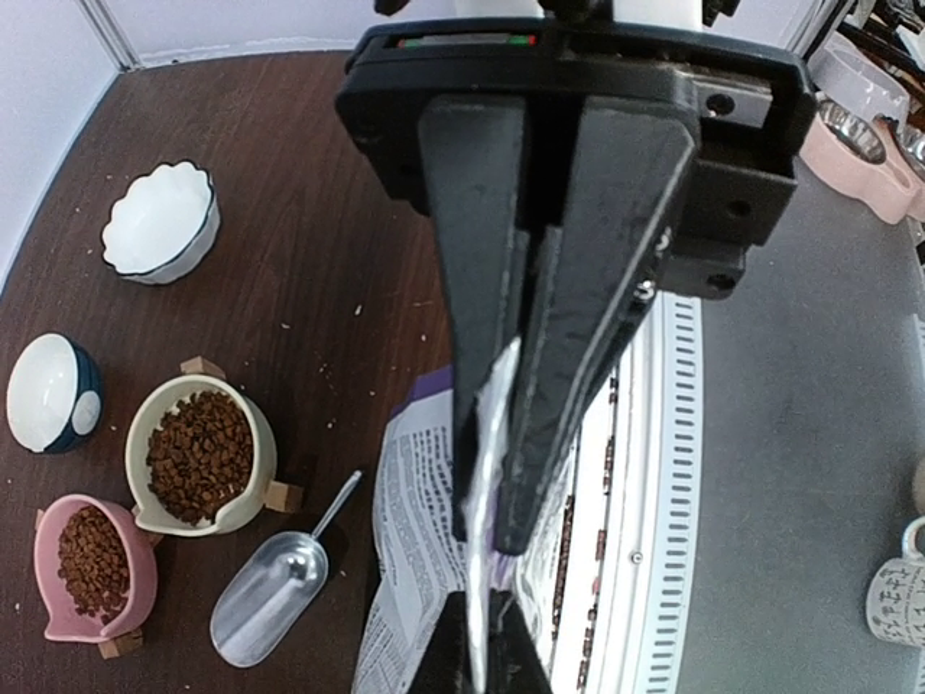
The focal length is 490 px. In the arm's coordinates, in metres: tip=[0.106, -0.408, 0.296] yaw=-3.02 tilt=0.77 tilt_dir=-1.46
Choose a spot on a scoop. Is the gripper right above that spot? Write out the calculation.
Scoop: pixel (281, 579)
Going straight down, the gripper lands at: (477, 552)
Error right in the picture ~ -0.151 m
Error up in the picture ~ -0.029 m
Picture right, in the arm's axes = (cos(yaw), sin(yaw)) = (cos(-3.02), sin(-3.02)) = (-0.993, -0.121)
Picture up, in the arm's axes = (-sin(yaw), cos(yaw)) = (0.121, -0.993)
Move = error right * picture right + error up * picture up = -0.151 * (-0.993, -0.121) + (-0.029) * (0.121, -0.993) = (0.146, 0.047) m
Target = tip + move = (0.106, -0.408) + (0.146, 0.047) = (0.252, -0.361) m
Length of the move = sqrt(0.146**2 + 0.047**2) = 0.153 m
Lined up (within 0.02 m)? 0.153 >= 0.02, so no
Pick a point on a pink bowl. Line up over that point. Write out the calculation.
Pink bowl: pixel (65, 509)
Going straight down, the gripper lands at: (477, 552)
Error right in the picture ~ -0.364 m
Error up in the picture ~ -0.002 m
Picture right, in the arm's axes = (cos(yaw), sin(yaw)) = (cos(-3.02), sin(-3.02)) = (-0.993, -0.121)
Picture up, in the arm's axes = (-sin(yaw), cos(yaw)) = (0.121, -0.993)
Move = error right * picture right + error up * picture up = -0.364 * (-0.993, -0.121) + (-0.002) * (0.121, -0.993) = (0.361, 0.046) m
Target = tip + move = (0.106, -0.408) + (0.361, 0.046) = (0.467, -0.362) m
Length of the move = sqrt(0.361**2 + 0.046**2) = 0.364 m
Already lined up (within 0.02 m)? 0.364 >= 0.02, so no
